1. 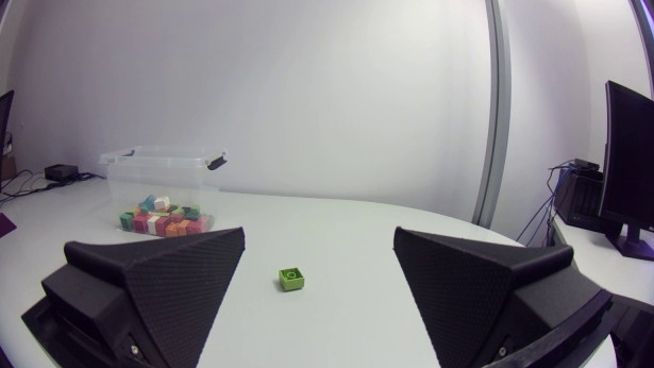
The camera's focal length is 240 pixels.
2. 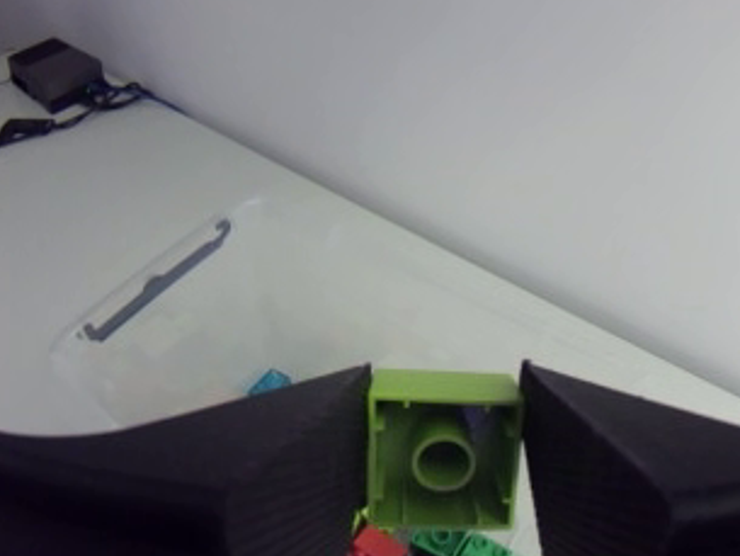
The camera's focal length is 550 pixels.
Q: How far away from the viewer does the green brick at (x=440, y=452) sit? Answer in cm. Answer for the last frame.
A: Roughly 11.0 cm
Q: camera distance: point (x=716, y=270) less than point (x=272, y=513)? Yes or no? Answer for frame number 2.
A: No
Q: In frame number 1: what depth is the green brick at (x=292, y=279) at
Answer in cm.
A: Roughly 35.2 cm
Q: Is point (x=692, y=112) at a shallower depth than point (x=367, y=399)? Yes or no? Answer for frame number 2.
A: No
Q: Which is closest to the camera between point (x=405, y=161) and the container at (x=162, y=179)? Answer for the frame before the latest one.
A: The container at (x=162, y=179)
